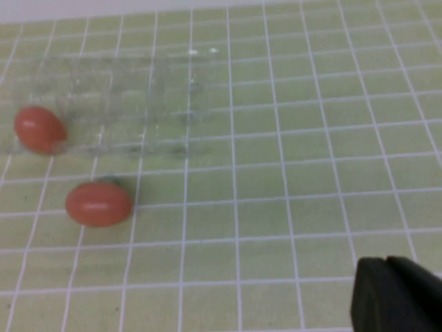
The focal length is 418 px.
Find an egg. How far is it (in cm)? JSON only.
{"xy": [98, 203], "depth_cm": 36.1}
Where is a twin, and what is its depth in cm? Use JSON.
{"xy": [39, 128], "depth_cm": 42.2}
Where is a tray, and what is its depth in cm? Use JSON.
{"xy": [139, 97], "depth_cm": 48.4}
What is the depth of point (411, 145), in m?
0.408
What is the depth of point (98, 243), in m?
0.384
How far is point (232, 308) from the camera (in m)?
0.339
